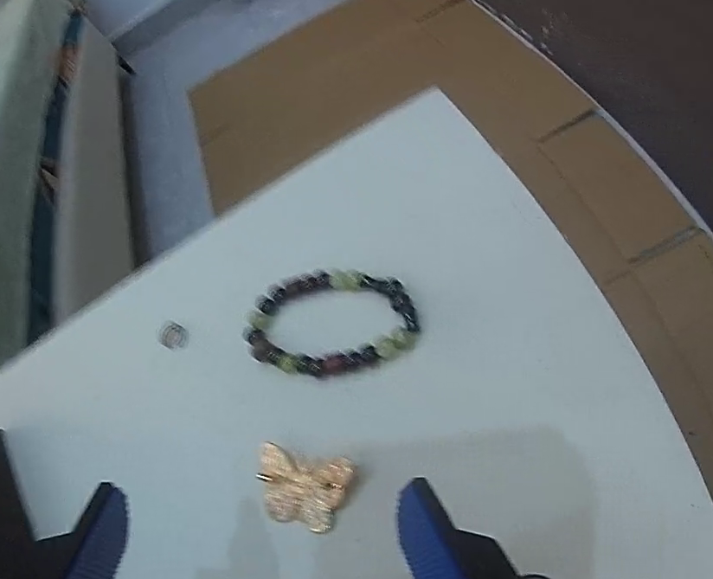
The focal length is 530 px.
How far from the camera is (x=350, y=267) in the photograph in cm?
23.7

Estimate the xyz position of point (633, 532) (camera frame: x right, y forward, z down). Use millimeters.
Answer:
(94, 144, 74)

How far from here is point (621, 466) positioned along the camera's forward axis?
0.155 metres

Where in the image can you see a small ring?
[174, 334]

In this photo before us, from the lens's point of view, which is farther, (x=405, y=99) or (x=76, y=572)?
(x=405, y=99)

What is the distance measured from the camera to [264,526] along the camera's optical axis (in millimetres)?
194

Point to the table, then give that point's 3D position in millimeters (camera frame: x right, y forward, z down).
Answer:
[433, 241], at (33, 226, -20)

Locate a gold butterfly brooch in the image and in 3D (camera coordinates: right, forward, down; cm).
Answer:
[305, 485], at (-1.8, 19.4, 7.5)

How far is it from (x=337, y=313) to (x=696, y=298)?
57.6 cm

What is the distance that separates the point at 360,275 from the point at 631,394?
4.70 inches

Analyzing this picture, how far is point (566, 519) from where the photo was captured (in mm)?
155

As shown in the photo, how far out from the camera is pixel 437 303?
212 mm

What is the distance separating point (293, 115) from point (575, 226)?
60.5cm

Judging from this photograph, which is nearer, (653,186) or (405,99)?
(653,186)

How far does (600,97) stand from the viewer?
77.1cm

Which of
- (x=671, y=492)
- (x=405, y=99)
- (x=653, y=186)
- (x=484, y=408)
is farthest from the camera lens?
(x=405, y=99)

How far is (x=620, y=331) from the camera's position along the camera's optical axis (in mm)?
176

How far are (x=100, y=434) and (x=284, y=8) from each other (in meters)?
1.350

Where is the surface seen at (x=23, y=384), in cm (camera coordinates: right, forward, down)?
(-21.3, 29.1, 5.8)

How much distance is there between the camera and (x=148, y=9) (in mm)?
1444
